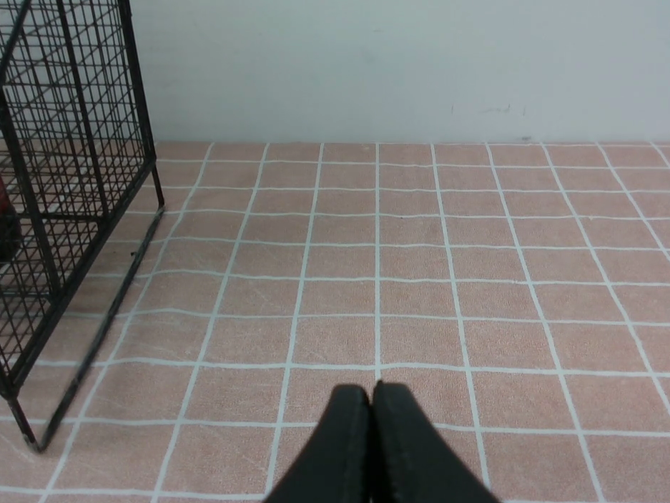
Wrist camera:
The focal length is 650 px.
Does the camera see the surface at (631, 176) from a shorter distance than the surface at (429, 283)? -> No.
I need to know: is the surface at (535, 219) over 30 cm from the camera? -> Yes.
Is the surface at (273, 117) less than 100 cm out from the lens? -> Yes.
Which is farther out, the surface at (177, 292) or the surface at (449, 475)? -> The surface at (177, 292).
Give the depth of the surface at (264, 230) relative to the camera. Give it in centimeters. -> Approximately 48.7 cm.
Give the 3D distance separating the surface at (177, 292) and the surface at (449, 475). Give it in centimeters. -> Approximately 36.2 cm.
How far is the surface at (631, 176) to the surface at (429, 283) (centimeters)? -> Approximately 23.5 cm.
